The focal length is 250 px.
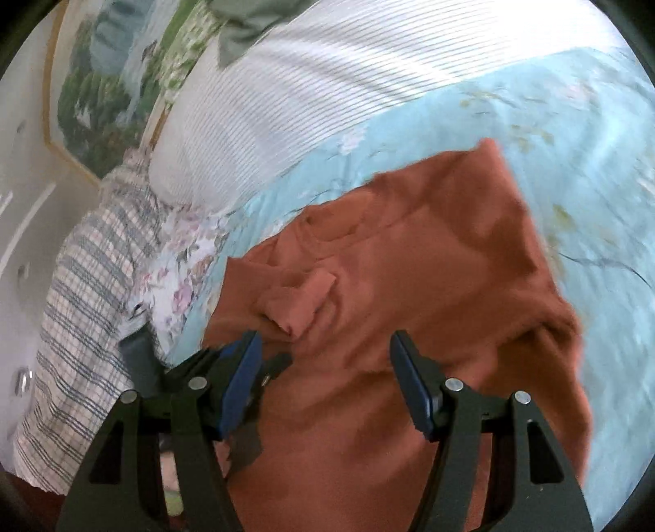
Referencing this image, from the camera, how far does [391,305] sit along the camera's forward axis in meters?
0.22

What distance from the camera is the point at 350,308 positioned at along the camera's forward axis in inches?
9.72

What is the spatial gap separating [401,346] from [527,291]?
0.337ft

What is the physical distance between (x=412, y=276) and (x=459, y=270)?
0.05 m

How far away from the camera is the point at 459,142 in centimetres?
23.5

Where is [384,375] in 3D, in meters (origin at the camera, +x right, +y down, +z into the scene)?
(0.047, 0.084, 0.183)

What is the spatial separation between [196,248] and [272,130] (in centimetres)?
39.7

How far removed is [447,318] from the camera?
16.8 cm

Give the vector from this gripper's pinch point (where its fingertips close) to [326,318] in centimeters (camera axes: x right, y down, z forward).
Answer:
(0.0, 1.4, 13.0)

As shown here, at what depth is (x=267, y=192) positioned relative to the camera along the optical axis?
533 mm

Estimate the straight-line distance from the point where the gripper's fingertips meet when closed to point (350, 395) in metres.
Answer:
0.10

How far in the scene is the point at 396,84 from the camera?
32.2 cm

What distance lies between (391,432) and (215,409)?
0.14 meters

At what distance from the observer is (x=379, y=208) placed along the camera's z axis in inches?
11.21

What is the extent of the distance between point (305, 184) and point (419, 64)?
30.1 centimetres

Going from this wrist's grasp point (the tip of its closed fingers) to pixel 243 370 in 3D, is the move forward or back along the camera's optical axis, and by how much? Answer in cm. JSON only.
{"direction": "back", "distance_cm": 4.1}

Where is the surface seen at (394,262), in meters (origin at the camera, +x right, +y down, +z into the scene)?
(0.067, -0.008, 0.239)

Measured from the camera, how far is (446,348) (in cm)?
15.4

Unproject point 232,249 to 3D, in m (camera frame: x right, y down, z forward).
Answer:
(-0.208, -0.046, 0.541)

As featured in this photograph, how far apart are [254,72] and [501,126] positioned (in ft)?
1.32

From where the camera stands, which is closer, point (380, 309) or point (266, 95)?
point (380, 309)

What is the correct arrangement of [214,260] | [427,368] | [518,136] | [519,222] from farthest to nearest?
[214,260] → [518,136] → [519,222] → [427,368]

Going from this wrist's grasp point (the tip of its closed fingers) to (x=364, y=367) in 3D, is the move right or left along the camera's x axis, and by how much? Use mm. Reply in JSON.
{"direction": "right", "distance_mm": 32}

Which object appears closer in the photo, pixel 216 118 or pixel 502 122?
pixel 502 122

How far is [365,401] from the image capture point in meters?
0.18

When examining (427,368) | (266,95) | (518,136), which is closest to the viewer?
(427,368)

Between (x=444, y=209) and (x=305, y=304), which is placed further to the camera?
(x=305, y=304)
